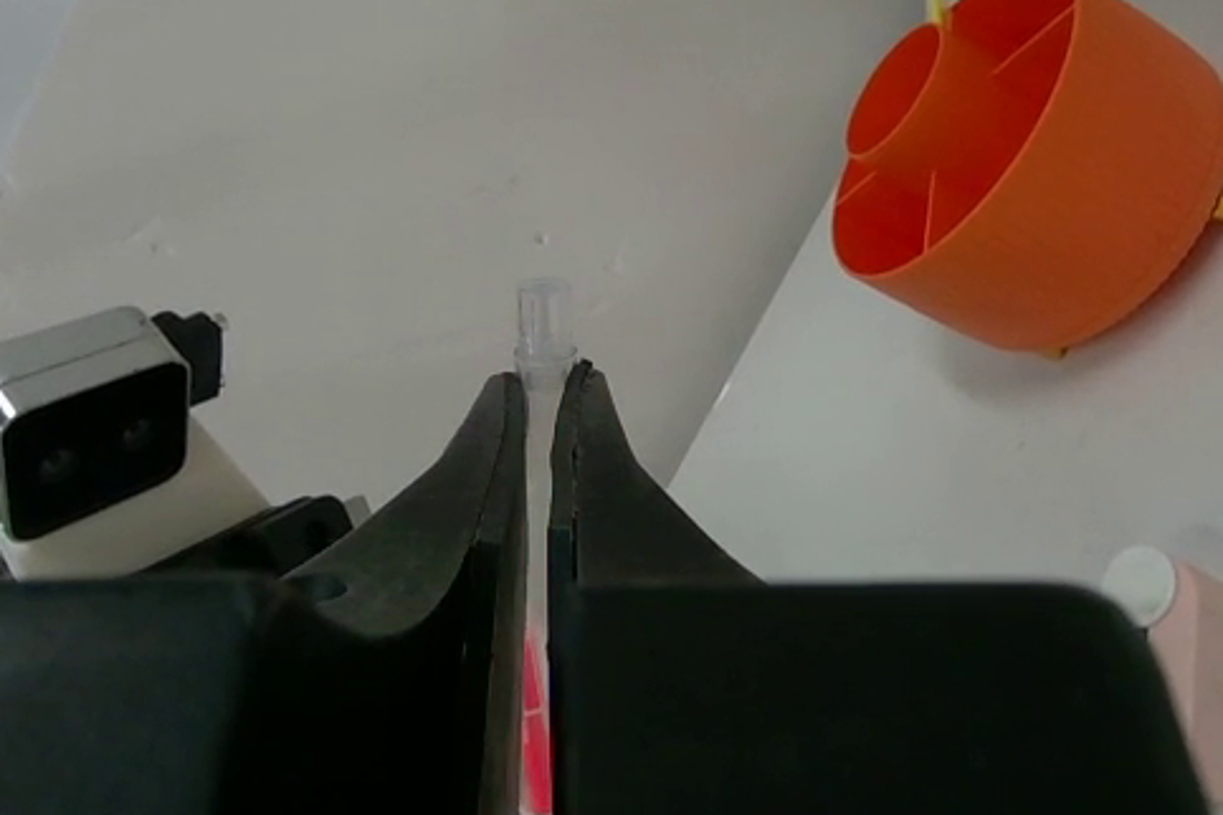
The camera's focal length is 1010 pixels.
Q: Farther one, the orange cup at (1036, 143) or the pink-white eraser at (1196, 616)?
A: the orange cup
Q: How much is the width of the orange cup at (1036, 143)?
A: 14.2 centimetres
